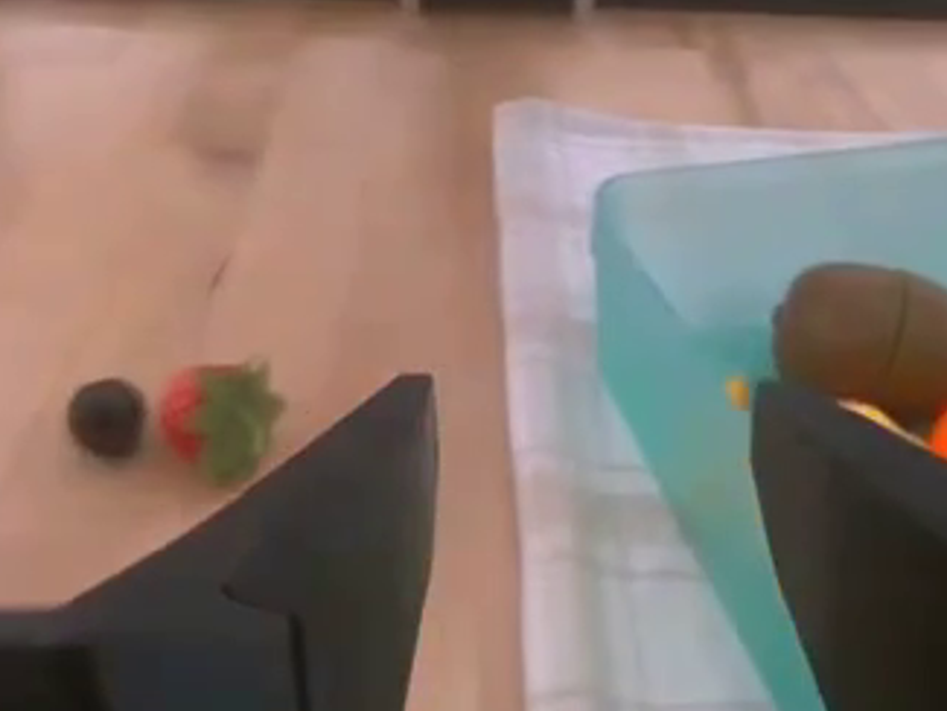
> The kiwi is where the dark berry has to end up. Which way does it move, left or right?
Right.
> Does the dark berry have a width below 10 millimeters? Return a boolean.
False
